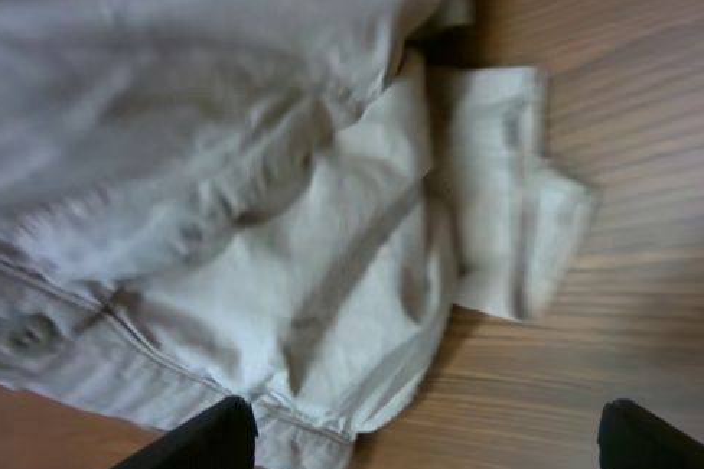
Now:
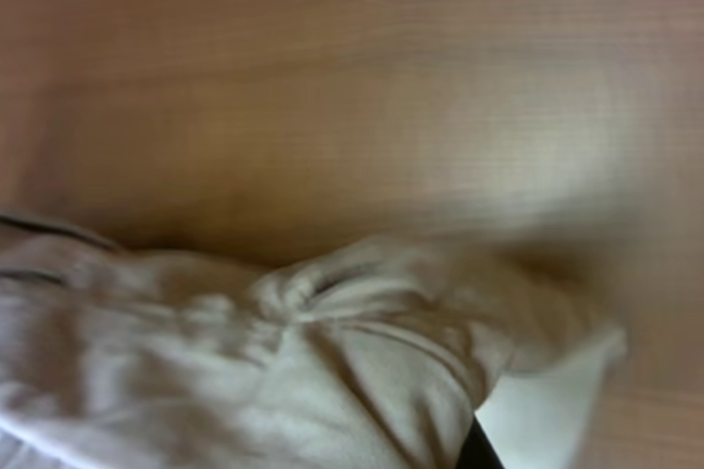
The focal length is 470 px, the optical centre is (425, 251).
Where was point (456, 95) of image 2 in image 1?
out of view
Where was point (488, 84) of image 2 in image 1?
out of view
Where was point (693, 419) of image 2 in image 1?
out of view
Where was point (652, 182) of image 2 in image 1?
out of view
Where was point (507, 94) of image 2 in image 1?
out of view
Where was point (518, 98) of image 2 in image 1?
out of view
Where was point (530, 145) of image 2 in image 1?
out of view
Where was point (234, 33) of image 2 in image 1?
out of view
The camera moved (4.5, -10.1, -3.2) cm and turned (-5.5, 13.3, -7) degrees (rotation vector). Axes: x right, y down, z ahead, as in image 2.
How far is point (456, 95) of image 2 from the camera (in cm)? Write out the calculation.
Match in image 1: out of view, so can't triangulate
Depth ~ 29.8 cm
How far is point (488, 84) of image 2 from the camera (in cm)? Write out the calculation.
Match in image 1: out of view, so can't triangulate
Depth ~ 29.2 cm
